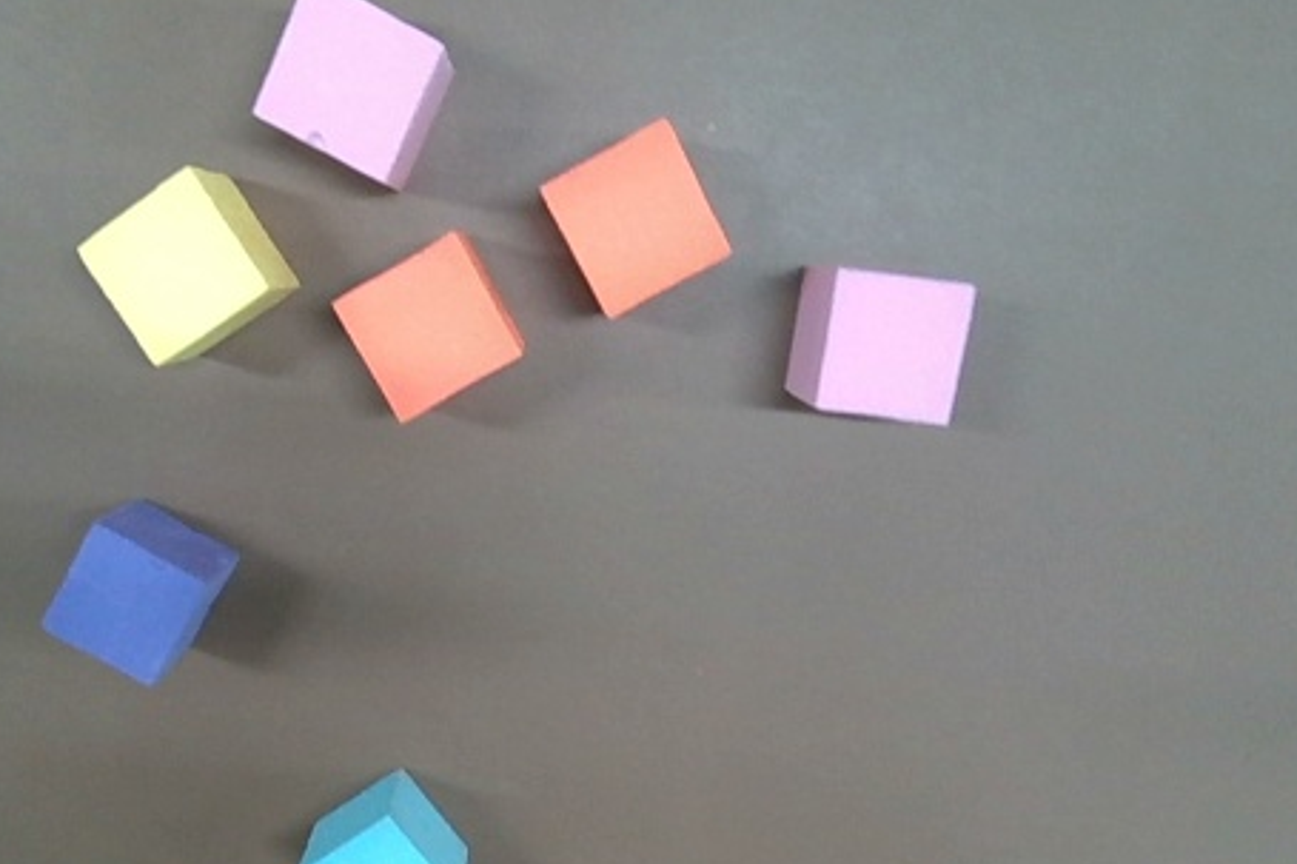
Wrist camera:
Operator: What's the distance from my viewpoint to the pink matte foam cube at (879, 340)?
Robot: 47.1 centimeters
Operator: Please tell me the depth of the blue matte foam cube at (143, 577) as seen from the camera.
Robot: 50.4 centimeters
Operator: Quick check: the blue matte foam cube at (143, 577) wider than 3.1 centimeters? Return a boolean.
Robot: true
